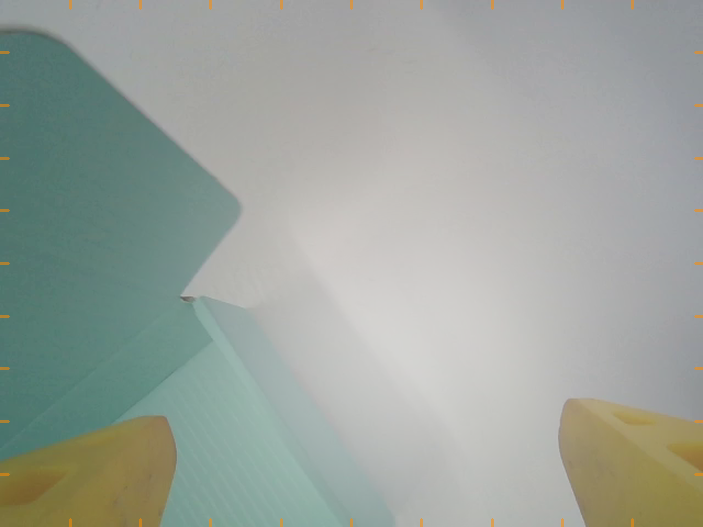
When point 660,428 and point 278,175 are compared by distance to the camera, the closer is point 660,428.
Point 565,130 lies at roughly 180 mm from the camera.
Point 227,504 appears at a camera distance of 166 mm.
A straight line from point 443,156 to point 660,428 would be 134 mm long.
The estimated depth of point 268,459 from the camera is 167 mm.
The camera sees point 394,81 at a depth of 192 mm.
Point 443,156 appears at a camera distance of 184 mm.
